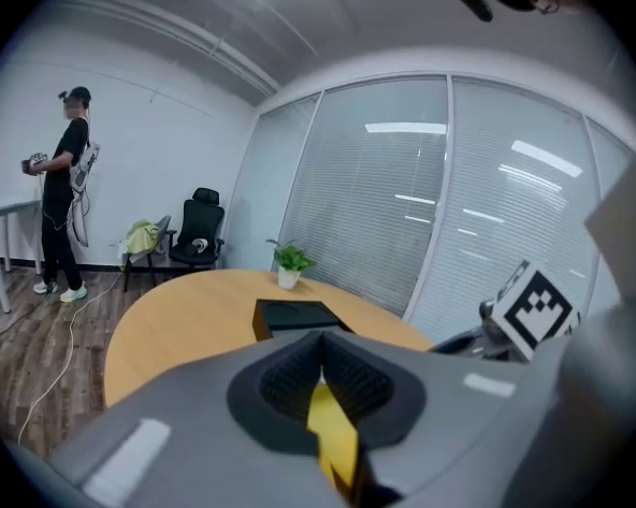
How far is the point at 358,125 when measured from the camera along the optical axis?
3.247 feet

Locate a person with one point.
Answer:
(64, 192)

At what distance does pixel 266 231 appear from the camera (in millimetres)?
1456

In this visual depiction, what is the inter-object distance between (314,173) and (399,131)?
2.216ft

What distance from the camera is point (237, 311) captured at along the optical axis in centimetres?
43.7

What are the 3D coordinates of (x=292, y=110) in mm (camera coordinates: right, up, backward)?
(-271, 1579, -1410)

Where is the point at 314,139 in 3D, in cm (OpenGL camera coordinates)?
(-2.9, 98.1, -120.7)

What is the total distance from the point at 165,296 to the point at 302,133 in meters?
1.584

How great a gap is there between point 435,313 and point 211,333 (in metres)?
0.954

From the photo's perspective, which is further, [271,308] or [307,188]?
[307,188]

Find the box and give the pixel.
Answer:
(334,438)

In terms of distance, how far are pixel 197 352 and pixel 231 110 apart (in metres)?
2.787

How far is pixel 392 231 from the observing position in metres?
0.861

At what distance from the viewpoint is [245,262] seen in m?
1.645

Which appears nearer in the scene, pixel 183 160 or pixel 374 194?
pixel 374 194

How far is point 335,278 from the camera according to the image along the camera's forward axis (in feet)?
3.434

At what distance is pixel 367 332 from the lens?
54.9 centimetres

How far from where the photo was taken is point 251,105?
181.9 centimetres

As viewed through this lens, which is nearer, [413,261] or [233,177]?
[413,261]
